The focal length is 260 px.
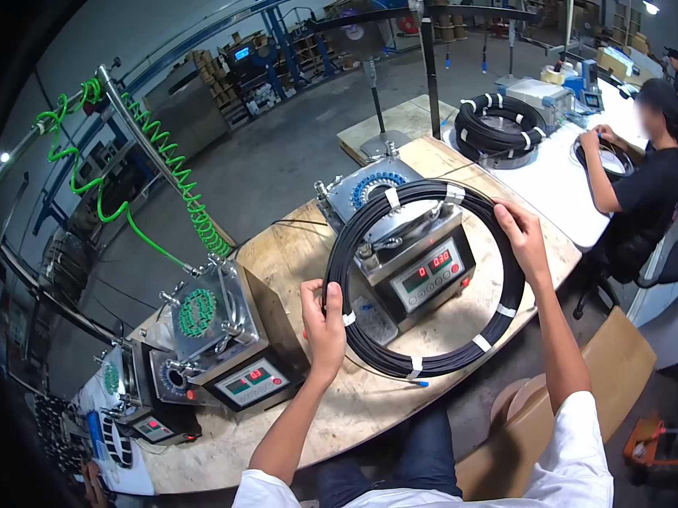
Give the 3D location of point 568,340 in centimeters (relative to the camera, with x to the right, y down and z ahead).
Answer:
(33.2, 14.0, 25.9)

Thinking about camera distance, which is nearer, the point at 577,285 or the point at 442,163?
the point at 442,163

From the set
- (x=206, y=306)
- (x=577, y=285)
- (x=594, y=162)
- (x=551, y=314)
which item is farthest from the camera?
(x=577, y=285)

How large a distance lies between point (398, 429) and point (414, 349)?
669mm

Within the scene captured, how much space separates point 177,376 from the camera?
0.64 metres

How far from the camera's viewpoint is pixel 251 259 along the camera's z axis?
0.88 metres

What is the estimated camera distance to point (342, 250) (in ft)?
1.18

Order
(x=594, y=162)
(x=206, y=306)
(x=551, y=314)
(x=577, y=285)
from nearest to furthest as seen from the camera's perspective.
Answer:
(x=551, y=314) < (x=206, y=306) < (x=594, y=162) < (x=577, y=285)

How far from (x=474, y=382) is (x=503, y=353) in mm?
200

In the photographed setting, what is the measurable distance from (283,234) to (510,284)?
28.34 inches

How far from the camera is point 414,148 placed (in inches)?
34.92

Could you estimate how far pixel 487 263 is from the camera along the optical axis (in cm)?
59.8

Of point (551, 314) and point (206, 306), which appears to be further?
point (206, 306)

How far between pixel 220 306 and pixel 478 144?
0.89m

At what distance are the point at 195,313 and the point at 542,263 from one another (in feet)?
2.05

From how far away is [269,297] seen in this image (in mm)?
763

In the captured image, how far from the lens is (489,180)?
71.9 centimetres

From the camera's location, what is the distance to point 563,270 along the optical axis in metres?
0.50

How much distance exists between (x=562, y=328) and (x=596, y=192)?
2.115 ft

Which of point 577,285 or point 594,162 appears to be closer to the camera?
point 594,162

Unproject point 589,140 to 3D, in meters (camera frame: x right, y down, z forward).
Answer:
(0.950, -0.430, 0.572)

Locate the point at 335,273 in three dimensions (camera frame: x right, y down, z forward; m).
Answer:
(-0.004, 0.027, 0.365)

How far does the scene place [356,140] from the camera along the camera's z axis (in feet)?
6.94
